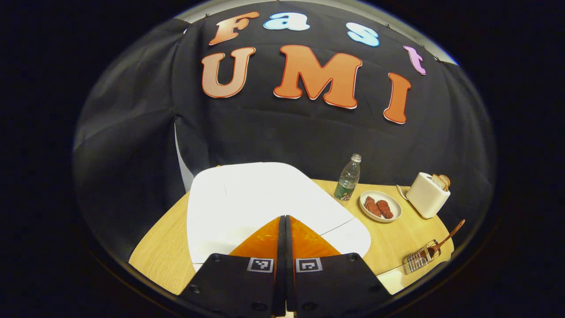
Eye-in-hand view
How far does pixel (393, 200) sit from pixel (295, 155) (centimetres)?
51.0
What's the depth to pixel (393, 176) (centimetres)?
62.1
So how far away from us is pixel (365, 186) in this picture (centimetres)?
59.8
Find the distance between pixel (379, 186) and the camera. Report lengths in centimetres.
59.4
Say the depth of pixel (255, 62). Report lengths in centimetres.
47.2
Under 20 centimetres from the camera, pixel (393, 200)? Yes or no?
No.
